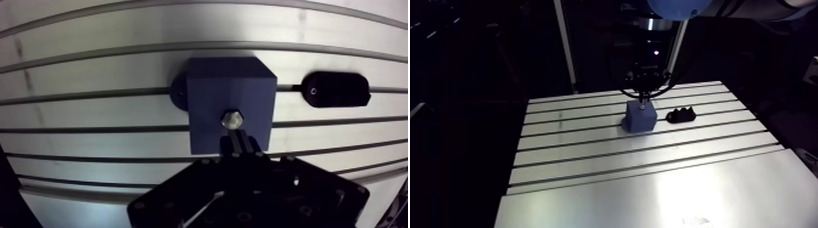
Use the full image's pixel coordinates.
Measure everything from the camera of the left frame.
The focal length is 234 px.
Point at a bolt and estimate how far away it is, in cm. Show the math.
Location: (232, 119)
Endpoints: (225, 127), (239, 112)
Size in the image = sqrt((239 - 225)**2 + (127 - 112)**2) = 21 px
True size ~ 1.7 cm
Distance from the camera = focal length * true size / size in the image = 234 * 1.7 / 21 = 18.9 cm
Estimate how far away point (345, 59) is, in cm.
24.0
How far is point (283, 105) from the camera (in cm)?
27.1
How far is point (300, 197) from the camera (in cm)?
8.8
